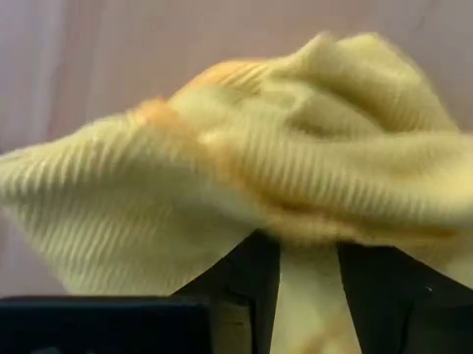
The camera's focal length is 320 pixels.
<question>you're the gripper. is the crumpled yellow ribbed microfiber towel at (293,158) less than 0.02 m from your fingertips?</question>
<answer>no</answer>
